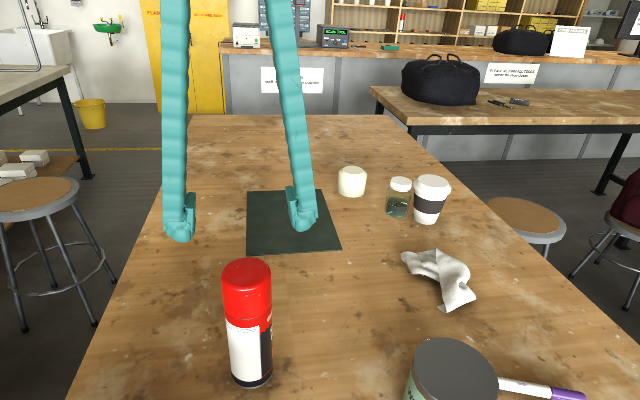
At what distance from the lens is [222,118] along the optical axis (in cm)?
163.9

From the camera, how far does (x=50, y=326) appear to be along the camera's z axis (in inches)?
64.83

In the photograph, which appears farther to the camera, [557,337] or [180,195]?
[557,337]

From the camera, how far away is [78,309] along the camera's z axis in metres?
1.739

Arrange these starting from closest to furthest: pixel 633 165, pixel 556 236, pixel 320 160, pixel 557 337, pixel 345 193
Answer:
pixel 557 337, pixel 345 193, pixel 320 160, pixel 556 236, pixel 633 165

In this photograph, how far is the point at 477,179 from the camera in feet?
10.632

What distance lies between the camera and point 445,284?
718 millimetres

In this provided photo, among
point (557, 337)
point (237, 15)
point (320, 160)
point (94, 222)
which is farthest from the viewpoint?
point (237, 15)

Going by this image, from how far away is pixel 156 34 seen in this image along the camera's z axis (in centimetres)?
398.8

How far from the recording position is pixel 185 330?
0.623 metres

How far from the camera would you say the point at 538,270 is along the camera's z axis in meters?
0.812

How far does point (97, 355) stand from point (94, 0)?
4.915 meters

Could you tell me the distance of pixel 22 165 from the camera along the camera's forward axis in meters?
2.390

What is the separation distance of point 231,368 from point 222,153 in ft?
2.925

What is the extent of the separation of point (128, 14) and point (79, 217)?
3664 millimetres

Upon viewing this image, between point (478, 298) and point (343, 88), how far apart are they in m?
2.581

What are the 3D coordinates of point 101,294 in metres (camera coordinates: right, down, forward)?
(-1.101, 0.476, 1.830)

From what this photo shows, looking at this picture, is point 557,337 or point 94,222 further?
point 94,222

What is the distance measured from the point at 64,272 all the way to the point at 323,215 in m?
1.738

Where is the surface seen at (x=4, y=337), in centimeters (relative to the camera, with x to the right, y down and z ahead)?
(-137.7, 60.0, 158.5)

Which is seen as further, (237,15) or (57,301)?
(237,15)

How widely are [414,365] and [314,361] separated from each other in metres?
0.178

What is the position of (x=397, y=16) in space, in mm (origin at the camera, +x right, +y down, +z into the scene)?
(935, -2214, 4380)
